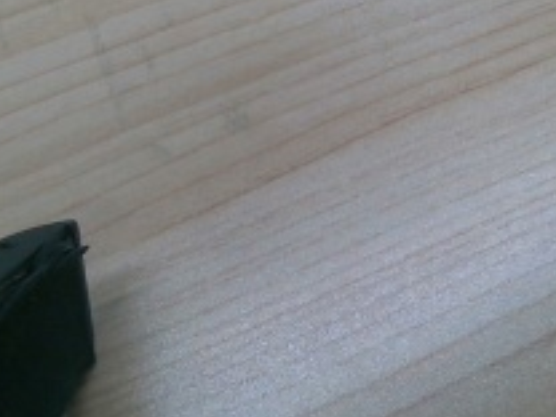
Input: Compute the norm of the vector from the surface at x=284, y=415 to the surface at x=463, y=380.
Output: Straight line: 3 cm.
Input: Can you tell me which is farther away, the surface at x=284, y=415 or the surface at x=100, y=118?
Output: The surface at x=100, y=118 is the farther one.
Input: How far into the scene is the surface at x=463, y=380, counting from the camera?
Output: Close to 9 cm.
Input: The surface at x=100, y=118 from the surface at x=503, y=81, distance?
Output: ~8 cm
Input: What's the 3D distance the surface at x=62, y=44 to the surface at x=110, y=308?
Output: About 6 cm apart.
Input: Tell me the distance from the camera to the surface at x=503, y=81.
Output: It's 12 cm away.
